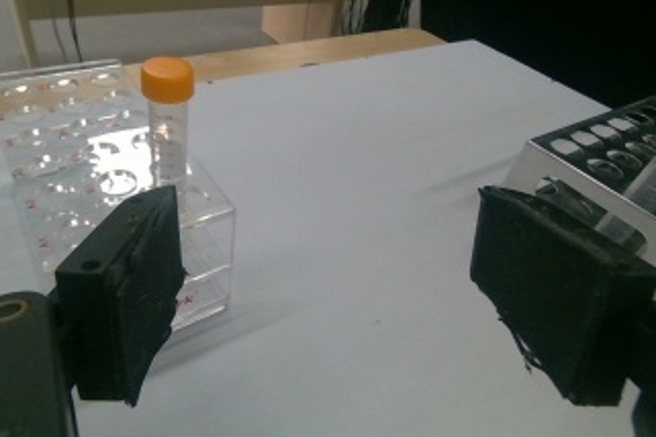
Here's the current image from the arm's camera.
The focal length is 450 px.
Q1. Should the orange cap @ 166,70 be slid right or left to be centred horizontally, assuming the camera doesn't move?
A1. right

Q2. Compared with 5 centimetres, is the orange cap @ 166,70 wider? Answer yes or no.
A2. no

